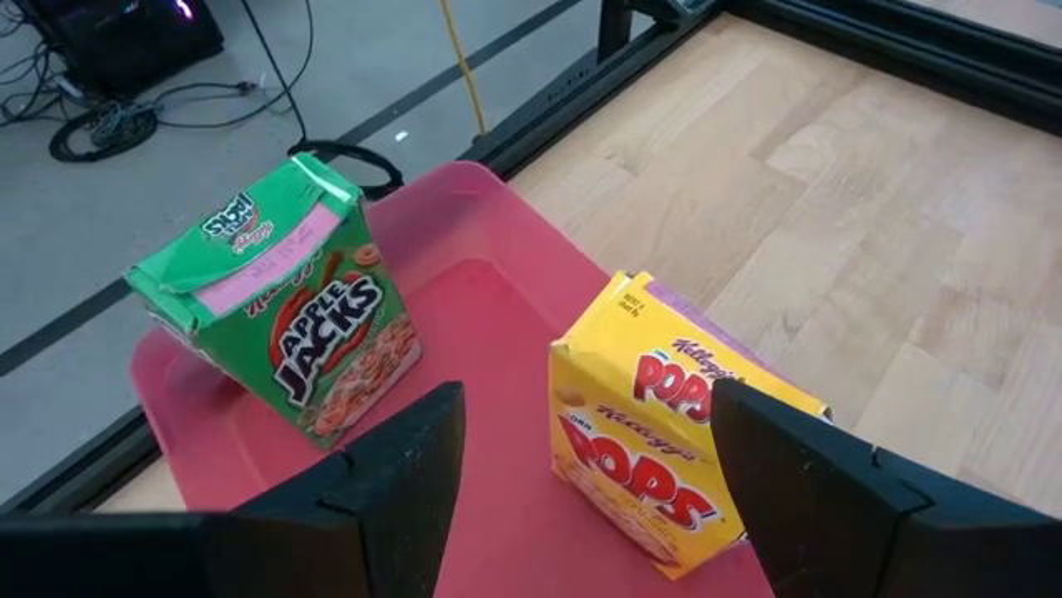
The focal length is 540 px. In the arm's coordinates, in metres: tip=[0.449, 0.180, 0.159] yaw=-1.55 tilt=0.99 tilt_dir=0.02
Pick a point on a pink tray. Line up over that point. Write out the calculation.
Pink tray: at (467, 316)
Spot straight below the gripper: (559, 563)
Offset right in the image ≈ -0.049 m
Offset up in the image ≈ 0.128 m
Image right, in the arm's axes = (cos(yaw), sin(yaw)) = (cos(-1.55), sin(-1.55)) = (0.021, -1.000)
Image up, in the arm's axes = (-sin(yaw), cos(yaw)) = (1.000, 0.021)
Move = offset right · image right + offset up · image up = -0.049 · (0.021, -1.000) + 0.128 · (1.000, 0.021) = (0.127, 0.052) m
Goal = tip + move = (0.449, 0.180) + (0.127, 0.052) = (0.576, 0.232) m
Length of the move = √(0.127² + 0.052²) = 0.137 m
Lined up before the move (within 0.02 m)? 0.137 ≥ 0.02, so no
